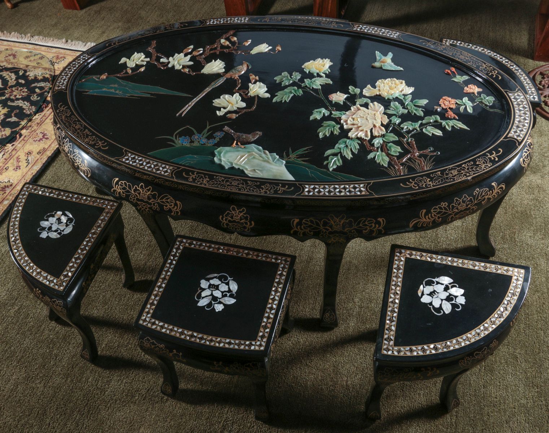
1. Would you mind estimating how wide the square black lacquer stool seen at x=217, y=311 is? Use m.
~0.42 meters
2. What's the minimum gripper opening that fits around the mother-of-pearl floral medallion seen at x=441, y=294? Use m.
~0.11 meters
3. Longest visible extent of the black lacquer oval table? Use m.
~1.24 meters
